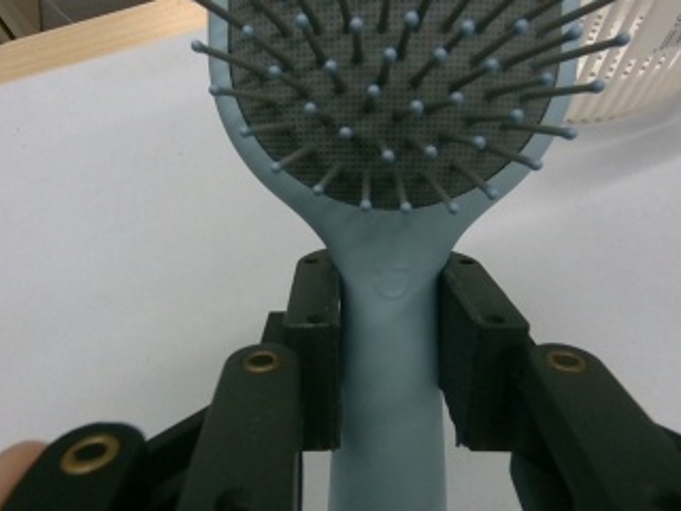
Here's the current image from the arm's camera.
Looking at this photo, what's the depth of pixel (643, 403)? I need it in millimeters. 177
How far is pixel (330, 60) from me, looking through this camera? I need it in millimeters. 74
How far away from the viewer does pixel (67, 60) sit? I need it in millimeters. 360
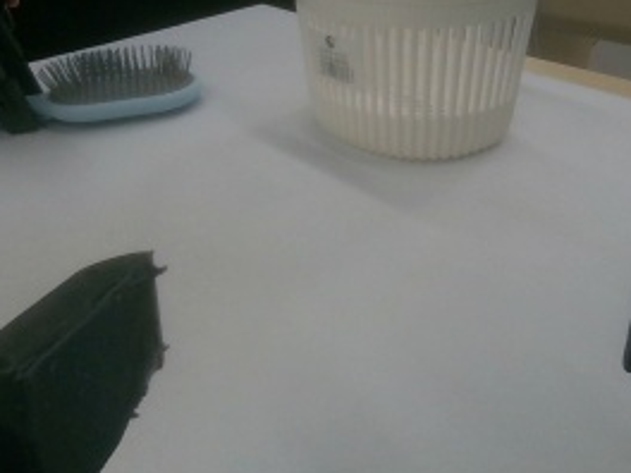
Looking at this photo, what's the depth of pixel (328, 354)? I need it in millimeters. 210
How far is pixel (87, 230) from me, looking through this camera? I need it in millimeters. 288
How far away from the viewer does pixel (299, 101) sit? I need it in millimeters. 412
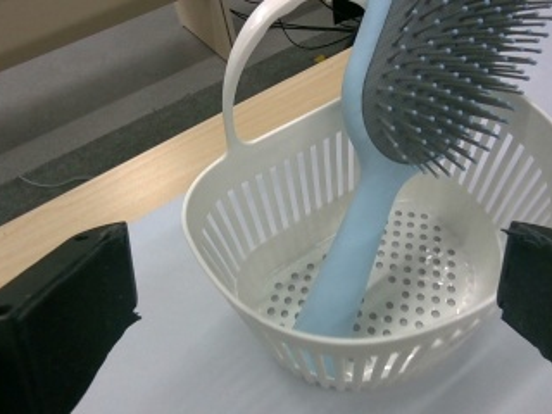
Looking at this photo, what's the depth of pixel (135, 361)? I need it in millimeters. 226
How far is pixel (232, 38) from me, looking through this camera? I need it in millimeters. 1676
How far away from the viewer does pixel (237, 252) sit? I need it in millimeters. 209
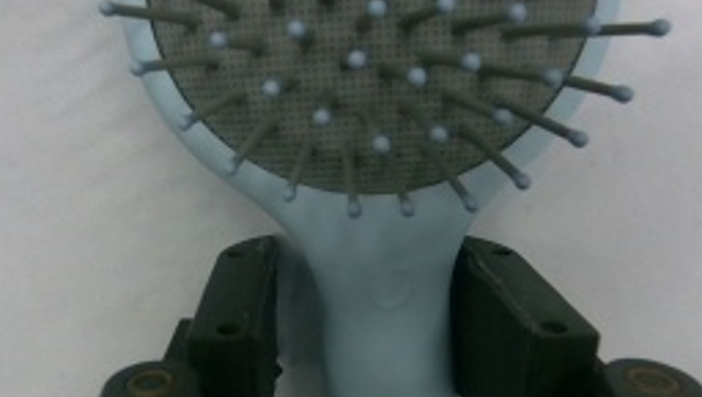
Looking at this photo, what's the depth of pixel (193, 12)? I need it in millimeters. 76
How far is pixel (239, 258) from me, looking through this camera? I need it in millimeters. 86
How far away from the viewer does pixel (522, 288) sit? I need it in millimeters. 79
